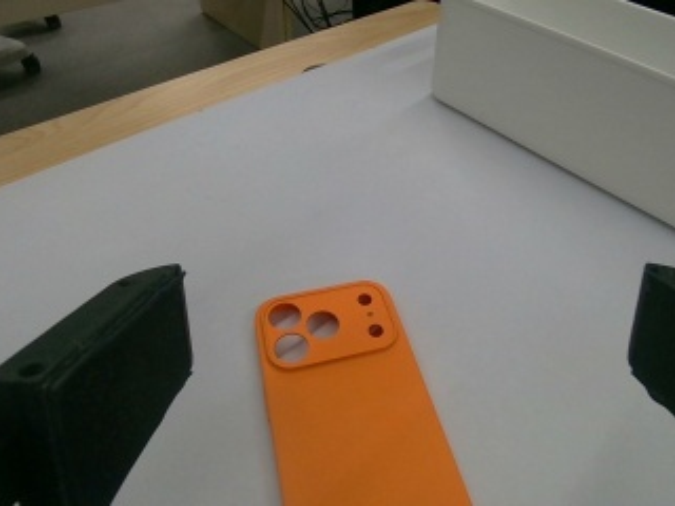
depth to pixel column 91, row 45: 173 centimetres
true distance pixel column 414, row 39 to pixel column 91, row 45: 167 centimetres
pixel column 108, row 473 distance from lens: 7 centimetres
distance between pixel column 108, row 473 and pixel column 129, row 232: 25 centimetres
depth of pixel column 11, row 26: 181 centimetres
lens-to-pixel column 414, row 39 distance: 49 centimetres
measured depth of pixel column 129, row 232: 30 centimetres
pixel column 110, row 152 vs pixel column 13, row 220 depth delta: 5 centimetres
